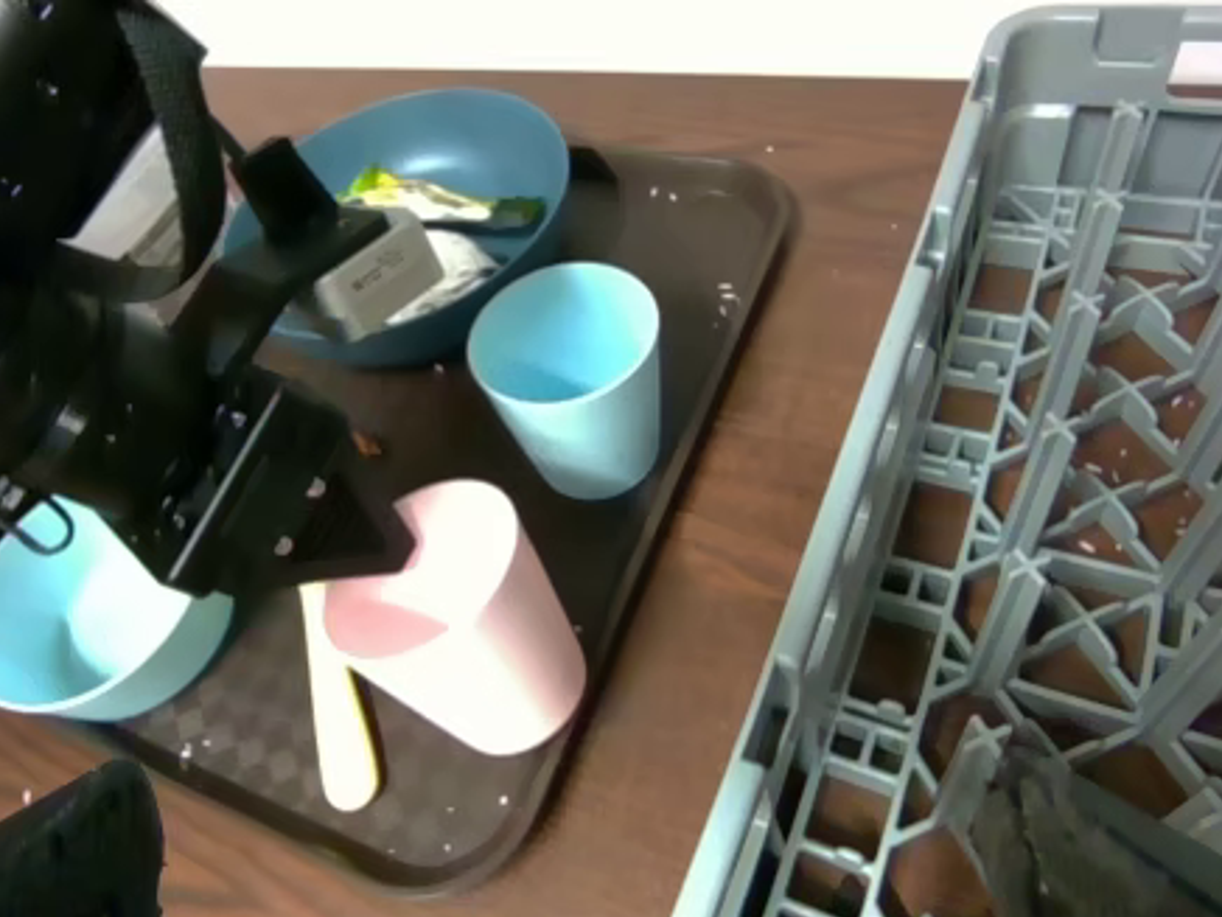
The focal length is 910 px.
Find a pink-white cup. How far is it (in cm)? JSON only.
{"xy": [514, 668], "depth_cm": 31.3}
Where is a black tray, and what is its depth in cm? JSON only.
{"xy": [682, 220], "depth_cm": 50.2}
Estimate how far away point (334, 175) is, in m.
0.550
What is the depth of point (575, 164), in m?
0.542
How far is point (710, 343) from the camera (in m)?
0.448
